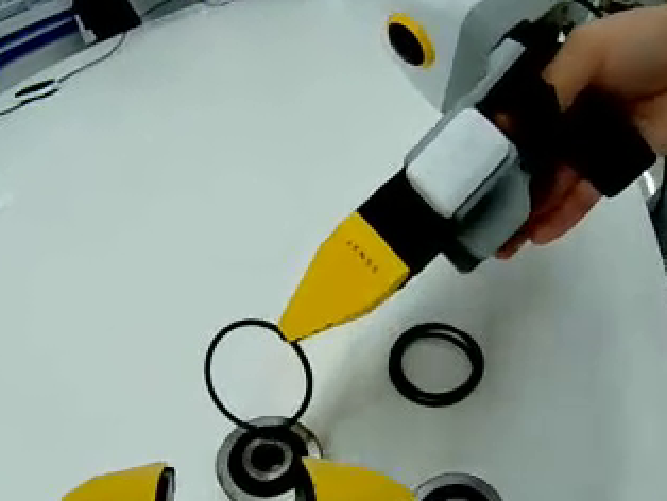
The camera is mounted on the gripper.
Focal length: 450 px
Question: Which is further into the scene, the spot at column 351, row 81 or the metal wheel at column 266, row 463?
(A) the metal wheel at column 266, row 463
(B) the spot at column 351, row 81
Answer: (B) the spot at column 351, row 81

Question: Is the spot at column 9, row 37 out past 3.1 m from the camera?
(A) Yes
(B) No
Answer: (B) No

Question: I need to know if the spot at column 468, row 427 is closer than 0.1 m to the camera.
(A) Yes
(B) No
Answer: (B) No

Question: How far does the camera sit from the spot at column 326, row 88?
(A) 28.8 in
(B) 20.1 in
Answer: (B) 20.1 in

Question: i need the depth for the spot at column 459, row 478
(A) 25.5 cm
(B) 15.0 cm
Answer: (B) 15.0 cm

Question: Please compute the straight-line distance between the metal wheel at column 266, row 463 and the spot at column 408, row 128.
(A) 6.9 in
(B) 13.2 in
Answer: (B) 13.2 in

